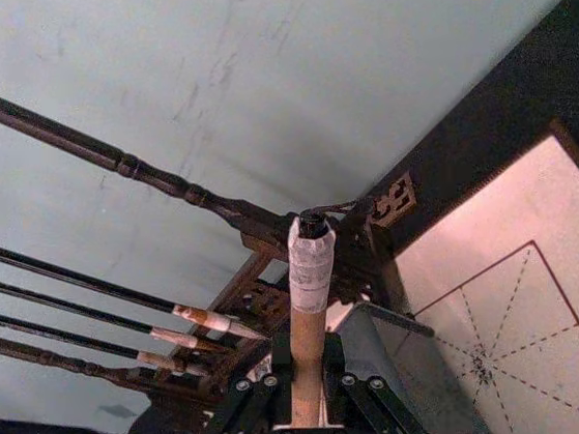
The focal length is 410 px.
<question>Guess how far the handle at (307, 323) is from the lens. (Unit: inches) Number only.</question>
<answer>5.8</answer>
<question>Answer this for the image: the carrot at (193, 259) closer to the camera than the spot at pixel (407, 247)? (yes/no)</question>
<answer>can't see any carrot</answer>
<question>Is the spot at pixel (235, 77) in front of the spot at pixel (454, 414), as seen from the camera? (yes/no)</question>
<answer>no</answer>
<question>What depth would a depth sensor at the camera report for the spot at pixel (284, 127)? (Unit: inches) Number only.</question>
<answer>13.5</answer>
